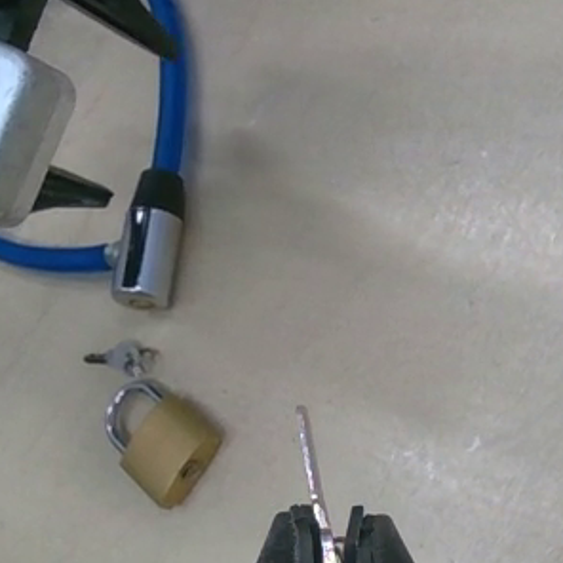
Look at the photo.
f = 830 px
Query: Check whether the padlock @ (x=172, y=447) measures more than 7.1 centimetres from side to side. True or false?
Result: False
